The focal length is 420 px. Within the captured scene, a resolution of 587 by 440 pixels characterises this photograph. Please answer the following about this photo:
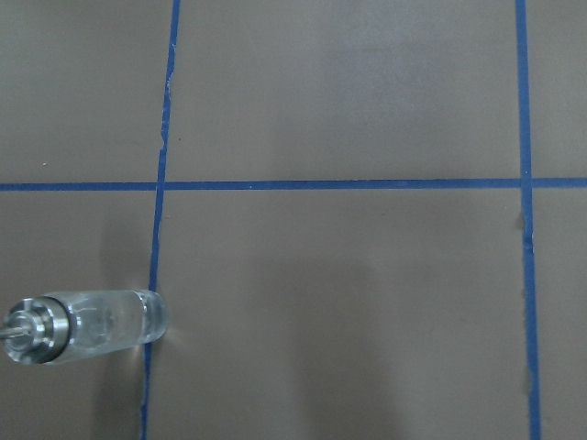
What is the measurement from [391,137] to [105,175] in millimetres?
347

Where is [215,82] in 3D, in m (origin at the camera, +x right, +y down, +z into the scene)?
(-0.095, -0.164, 0.512)

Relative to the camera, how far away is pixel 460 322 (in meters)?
0.423

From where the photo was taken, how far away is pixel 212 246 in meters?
0.487

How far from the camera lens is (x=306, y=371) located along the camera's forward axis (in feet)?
1.467

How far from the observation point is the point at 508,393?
16.02 inches

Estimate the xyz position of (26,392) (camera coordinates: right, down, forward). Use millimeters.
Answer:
(-325, 211, 511)

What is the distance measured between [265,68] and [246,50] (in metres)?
0.034

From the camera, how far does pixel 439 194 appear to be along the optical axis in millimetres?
443

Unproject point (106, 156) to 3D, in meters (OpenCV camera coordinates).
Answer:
(-0.235, -0.078, 0.530)

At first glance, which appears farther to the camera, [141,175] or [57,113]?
[57,113]

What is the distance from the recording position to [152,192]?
511 mm

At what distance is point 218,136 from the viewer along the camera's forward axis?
503 millimetres

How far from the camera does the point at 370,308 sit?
44.3cm

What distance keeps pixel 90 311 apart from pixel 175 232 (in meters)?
0.147

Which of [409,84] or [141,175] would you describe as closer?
[409,84]

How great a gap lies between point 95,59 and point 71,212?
20.2 cm

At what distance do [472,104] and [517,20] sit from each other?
103 millimetres

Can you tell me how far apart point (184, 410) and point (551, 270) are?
40.9cm

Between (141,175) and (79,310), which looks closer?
(79,310)

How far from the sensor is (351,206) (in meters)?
0.460

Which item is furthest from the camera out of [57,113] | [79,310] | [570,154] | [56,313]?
[57,113]

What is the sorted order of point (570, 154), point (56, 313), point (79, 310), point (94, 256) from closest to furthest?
point (56, 313) → point (79, 310) → point (570, 154) → point (94, 256)
